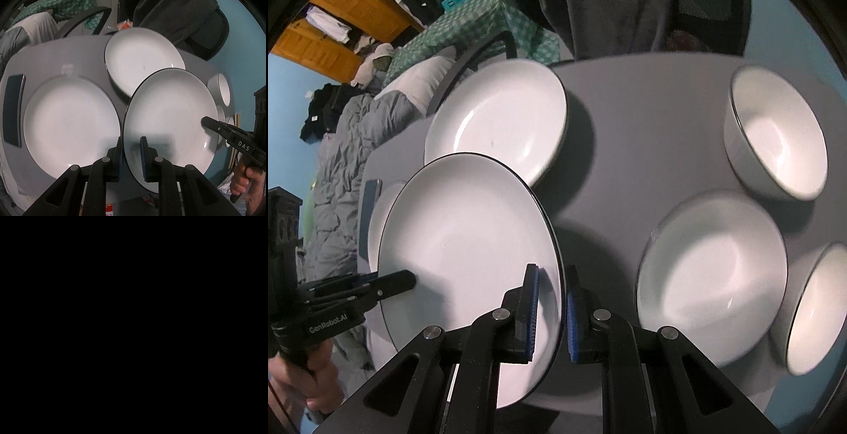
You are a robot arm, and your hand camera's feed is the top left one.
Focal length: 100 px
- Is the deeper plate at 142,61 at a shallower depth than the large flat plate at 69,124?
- no
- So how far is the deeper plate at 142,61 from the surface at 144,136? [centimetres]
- approximately 15.1 cm
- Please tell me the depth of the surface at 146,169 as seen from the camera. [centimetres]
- approximately 6.8 cm
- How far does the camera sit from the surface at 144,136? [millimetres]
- approximately 122 mm
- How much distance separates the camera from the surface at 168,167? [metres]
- approximately 0.063 m
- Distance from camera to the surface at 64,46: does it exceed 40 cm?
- no
